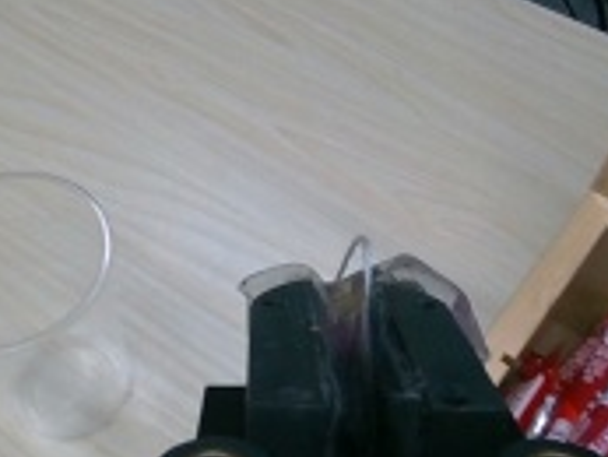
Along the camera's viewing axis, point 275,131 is 400 mm out.
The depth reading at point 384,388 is 87 mm.
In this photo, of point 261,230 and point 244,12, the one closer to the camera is point 261,230.
